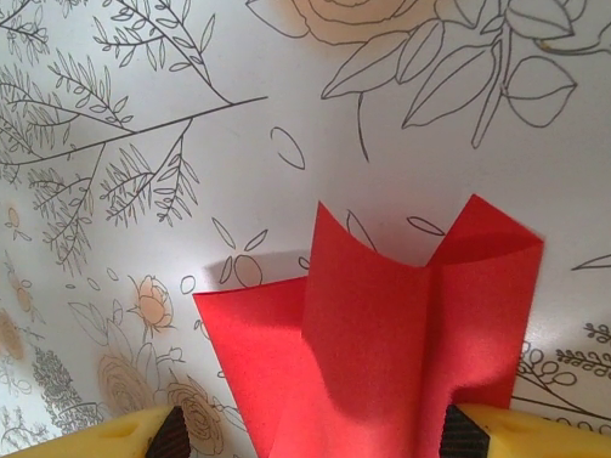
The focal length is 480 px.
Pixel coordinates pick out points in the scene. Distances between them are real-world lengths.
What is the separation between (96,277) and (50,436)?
0.139 m

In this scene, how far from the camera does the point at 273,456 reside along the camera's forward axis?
11.7cm

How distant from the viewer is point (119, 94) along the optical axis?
12.8 centimetres

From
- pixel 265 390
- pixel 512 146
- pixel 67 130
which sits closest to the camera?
pixel 512 146

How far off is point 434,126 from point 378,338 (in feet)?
0.130

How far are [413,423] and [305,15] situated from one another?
0.264ft

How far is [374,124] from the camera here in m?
0.085

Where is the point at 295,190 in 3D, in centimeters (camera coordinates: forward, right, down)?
(10.0, -0.2, -0.8)

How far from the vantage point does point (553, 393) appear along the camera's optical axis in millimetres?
77

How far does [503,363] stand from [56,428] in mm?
238

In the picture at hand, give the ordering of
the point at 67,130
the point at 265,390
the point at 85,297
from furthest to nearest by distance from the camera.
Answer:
the point at 85,297 → the point at 67,130 → the point at 265,390

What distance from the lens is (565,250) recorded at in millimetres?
71

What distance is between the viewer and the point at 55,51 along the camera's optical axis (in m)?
0.142

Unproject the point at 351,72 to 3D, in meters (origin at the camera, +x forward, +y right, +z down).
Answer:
(0.085, 0.008, -0.028)

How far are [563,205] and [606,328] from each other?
0.78 inches

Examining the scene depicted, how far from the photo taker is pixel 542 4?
0.064 m

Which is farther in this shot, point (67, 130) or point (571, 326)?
point (67, 130)

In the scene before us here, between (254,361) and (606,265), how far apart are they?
0.081 metres

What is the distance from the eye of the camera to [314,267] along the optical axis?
99mm

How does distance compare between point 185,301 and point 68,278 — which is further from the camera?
point 68,278

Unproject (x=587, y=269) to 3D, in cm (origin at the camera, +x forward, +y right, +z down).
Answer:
(6.9, 4.2, 0.6)

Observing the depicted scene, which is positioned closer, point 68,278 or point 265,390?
point 265,390

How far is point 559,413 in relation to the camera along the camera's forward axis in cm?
7.8
